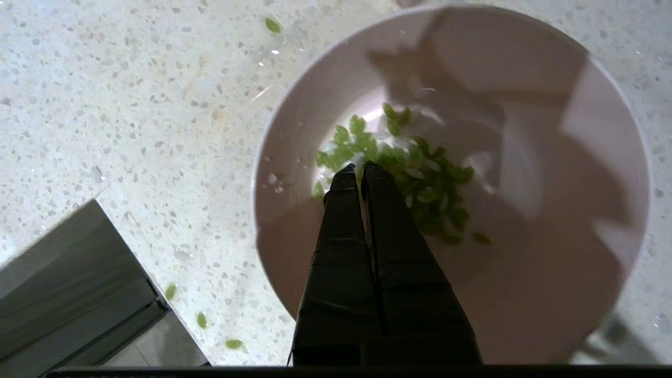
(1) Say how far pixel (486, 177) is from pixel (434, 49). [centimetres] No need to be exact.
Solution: approximately 6 cm
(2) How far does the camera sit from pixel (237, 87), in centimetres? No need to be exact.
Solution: approximately 15 cm
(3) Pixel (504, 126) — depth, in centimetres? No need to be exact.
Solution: approximately 14 cm
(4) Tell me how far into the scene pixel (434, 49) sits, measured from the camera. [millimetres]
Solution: approximately 117 mm
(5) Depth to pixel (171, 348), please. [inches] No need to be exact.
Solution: approximately 43 in
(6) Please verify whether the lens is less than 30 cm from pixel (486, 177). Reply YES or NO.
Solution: YES
